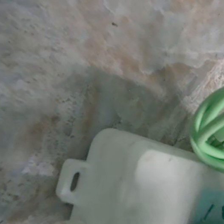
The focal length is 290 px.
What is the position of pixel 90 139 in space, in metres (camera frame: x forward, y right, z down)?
(0.122, -0.008, 0.011)

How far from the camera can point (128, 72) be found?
0.424 ft

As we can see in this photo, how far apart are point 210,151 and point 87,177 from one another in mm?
49

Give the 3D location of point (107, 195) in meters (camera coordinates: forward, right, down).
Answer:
(0.100, -0.001, 0.027)

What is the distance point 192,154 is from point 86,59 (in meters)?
0.057

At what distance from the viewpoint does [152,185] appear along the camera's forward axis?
4.04 inches

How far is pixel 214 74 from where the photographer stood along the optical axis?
16.6 centimetres

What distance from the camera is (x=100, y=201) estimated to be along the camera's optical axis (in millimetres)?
102

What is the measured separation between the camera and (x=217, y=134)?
11.0 cm

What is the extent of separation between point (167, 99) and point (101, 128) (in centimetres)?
4.1

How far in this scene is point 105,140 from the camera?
11.0 centimetres

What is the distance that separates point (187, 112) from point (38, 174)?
0.086 m

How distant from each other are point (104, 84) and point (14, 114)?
0.038 metres

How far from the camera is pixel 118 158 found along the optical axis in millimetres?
101

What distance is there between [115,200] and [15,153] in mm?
38

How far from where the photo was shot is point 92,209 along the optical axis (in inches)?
4.11

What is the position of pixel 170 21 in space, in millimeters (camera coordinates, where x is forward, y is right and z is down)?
(140, 29, -41)

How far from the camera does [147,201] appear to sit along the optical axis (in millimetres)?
102
